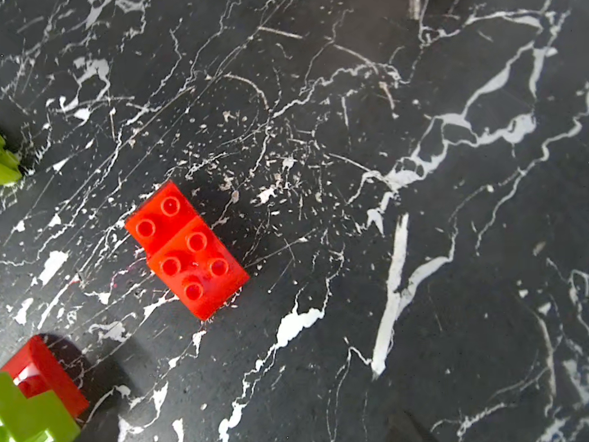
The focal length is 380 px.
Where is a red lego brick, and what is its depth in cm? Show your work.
Position in the image: (35, 369)
Edge pixels: (18, 351), (79, 415)
Size in the image = √((79 - 18)² + (415 - 351)²) = 88 px
True size ≈ 4.4 cm
Depth = focal length · true size / size in the image = 380 · 4.4 / 88 = 19.0 cm
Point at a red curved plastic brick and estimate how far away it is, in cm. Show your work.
Position in the image: (189, 259)
Edge pixels: (144, 204), (224, 302)
Size in the image = √((224 - 144)² + (302 - 204)²) = 127 px
True size ≈ 6.2 cm
Depth = focal length · true size / size in the image = 380 · 6.2 / 127 = 18.6 cm
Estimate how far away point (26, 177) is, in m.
0.232
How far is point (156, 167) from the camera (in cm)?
22.7
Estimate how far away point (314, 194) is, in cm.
21.7
